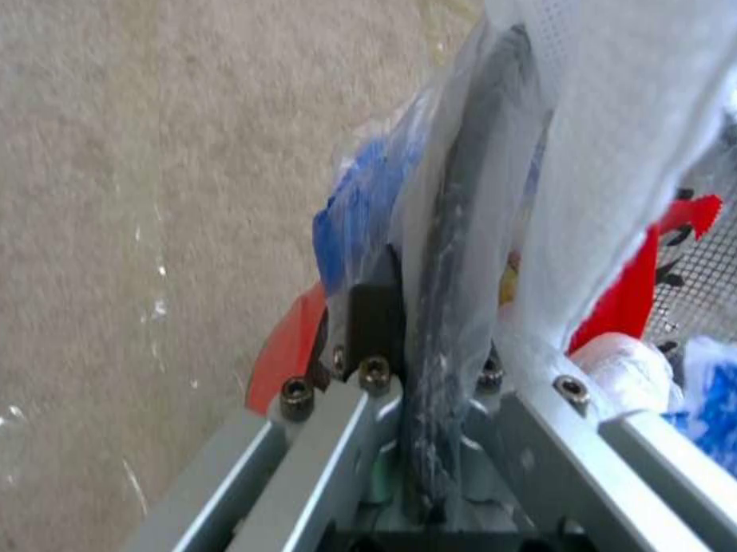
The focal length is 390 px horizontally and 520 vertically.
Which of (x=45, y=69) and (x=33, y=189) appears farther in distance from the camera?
(x=45, y=69)

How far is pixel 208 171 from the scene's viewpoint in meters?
0.439

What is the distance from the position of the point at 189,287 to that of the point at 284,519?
0.369m

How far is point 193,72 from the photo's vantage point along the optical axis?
46.8 centimetres

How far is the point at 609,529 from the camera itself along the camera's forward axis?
0.205 ft

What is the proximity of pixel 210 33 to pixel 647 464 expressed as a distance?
1.842 feet

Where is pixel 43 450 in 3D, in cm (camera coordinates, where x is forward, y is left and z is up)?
(29.4, 24.6, -9.9)

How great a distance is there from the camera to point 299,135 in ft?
1.743

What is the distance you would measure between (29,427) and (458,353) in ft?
1.149

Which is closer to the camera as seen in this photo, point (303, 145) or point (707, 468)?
point (707, 468)

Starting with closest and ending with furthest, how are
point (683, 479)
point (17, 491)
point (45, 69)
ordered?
point (683, 479) → point (17, 491) → point (45, 69)

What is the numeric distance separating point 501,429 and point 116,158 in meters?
0.426

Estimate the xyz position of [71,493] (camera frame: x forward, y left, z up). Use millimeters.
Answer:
(296, 227, -125)

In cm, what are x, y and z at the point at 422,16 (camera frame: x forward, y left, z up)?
(82.3, -11.6, 41.2)

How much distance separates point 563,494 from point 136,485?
1.149ft

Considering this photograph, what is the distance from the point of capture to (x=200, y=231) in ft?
1.355

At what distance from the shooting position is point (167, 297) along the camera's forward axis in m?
0.375

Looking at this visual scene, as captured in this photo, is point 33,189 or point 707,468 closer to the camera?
point 707,468

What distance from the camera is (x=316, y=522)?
0.215ft

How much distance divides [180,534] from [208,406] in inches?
13.17

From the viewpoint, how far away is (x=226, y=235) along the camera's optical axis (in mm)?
428

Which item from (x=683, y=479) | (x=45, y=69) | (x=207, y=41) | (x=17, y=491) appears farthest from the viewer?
(x=207, y=41)

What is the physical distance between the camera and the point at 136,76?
42.6cm
